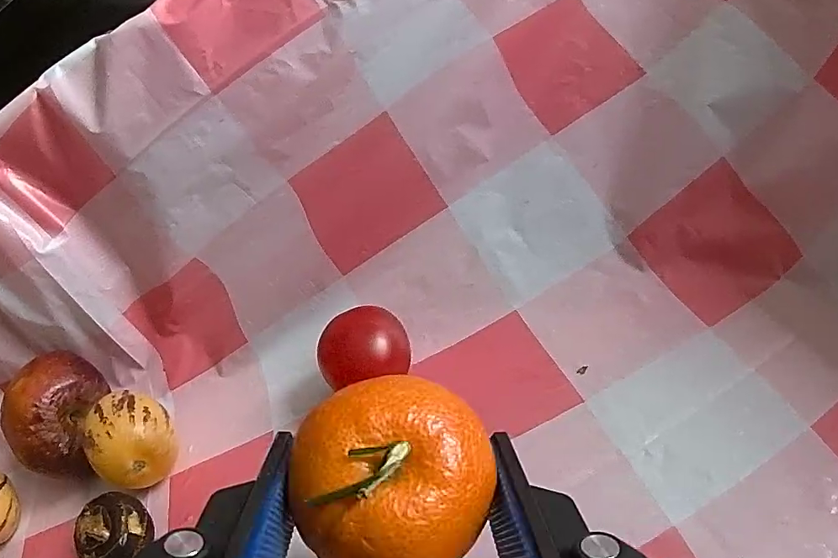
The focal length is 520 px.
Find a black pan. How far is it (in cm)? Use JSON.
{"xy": [68, 5], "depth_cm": 32.4}
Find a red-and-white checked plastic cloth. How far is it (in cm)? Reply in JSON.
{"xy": [640, 139], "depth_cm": 19.7}
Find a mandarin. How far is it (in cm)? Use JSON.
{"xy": [392, 486], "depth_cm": 9.0}
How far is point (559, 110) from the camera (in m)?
0.210
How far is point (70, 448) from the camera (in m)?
0.214
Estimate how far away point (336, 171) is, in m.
0.224
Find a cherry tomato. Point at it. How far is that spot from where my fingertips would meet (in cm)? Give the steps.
Where the fingertips would meet: at (395, 461), depth ≈ 12.9 cm
Cherry tomato: at (364, 344), depth ≈ 19.2 cm
Forward = object depth − fingertip depth = 19.2 − 12.9 = 6.3 cm
Right of the fingertips ≈ -1.1 cm
Down from the fingertips ≈ -2.7 cm
Total distance = √(forward² + right² + down²) = √(6.3² + (-1.1)² + (-2.7)²) = 6.9 cm
